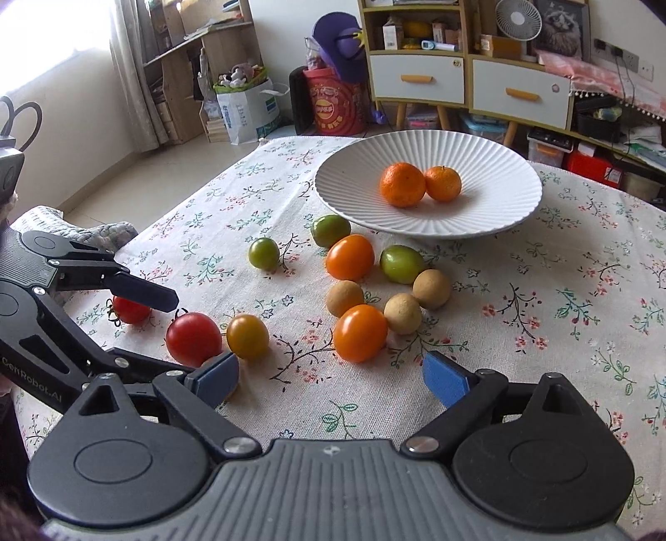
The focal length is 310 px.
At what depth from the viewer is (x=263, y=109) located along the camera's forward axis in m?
1.40

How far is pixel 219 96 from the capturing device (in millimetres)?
1322

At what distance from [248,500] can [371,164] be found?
320 millimetres

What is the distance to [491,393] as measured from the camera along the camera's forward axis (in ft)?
0.25

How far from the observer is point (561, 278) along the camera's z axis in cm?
19.6

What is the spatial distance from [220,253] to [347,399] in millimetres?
193

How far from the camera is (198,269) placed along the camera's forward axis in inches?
10.92

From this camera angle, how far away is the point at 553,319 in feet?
0.58

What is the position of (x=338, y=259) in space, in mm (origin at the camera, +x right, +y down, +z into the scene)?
(6, -17, 222)

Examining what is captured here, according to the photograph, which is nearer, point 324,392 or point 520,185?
point 324,392

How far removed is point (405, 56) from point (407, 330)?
1.12 m

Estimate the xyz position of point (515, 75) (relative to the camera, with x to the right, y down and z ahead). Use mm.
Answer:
(618, -688, 718)

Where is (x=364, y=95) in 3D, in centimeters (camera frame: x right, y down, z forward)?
(15.7, -86.0, 122.8)

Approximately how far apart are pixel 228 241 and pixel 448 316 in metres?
0.22

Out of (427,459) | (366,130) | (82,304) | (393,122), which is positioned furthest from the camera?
(366,130)

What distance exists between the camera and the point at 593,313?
16.6cm

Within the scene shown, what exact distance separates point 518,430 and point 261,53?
1.94m

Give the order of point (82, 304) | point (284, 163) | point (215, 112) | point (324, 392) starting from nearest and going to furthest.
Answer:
point (324, 392), point (82, 304), point (284, 163), point (215, 112)

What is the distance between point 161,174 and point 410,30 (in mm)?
1461

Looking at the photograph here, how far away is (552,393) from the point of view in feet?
0.23

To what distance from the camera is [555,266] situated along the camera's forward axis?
0.20 metres

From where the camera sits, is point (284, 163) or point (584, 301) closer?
point (584, 301)

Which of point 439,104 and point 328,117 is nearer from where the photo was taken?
point 439,104
